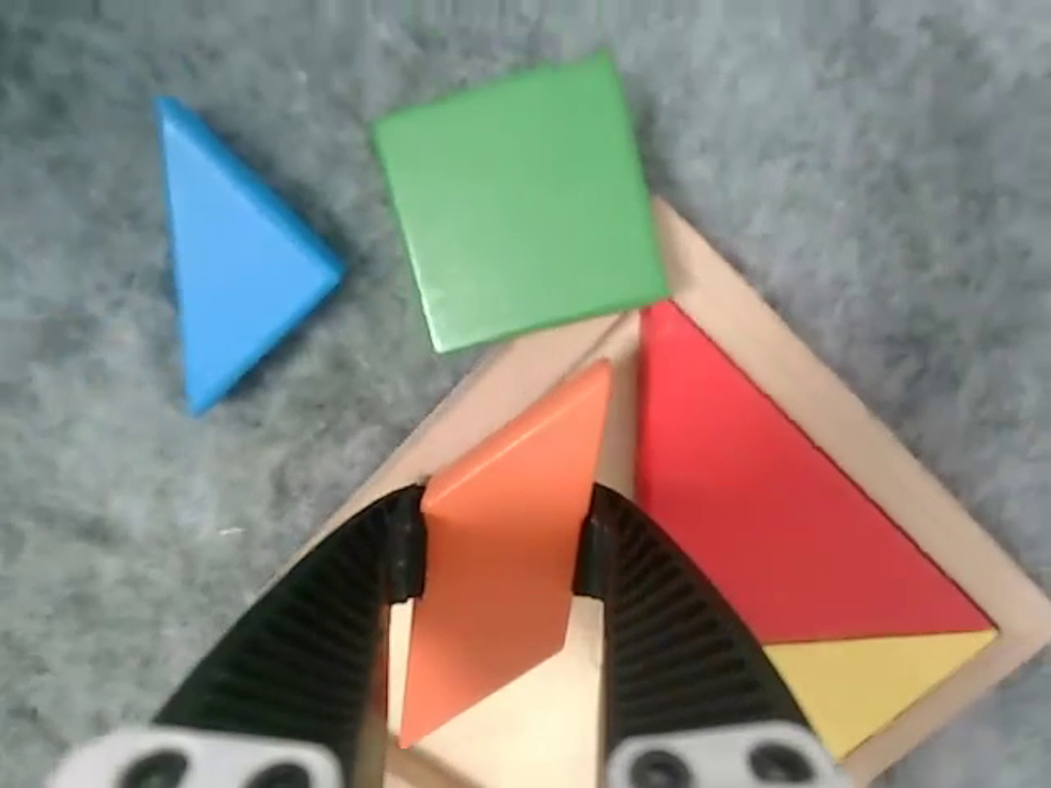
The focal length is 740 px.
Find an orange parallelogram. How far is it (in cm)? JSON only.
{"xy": [523, 444], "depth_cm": 11.2}
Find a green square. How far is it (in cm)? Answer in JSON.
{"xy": [516, 199], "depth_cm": 10.8}
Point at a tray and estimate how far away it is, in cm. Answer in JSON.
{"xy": [821, 412], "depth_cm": 12.8}
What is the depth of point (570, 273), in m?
0.11
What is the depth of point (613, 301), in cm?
11.2
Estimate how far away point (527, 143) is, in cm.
10.6
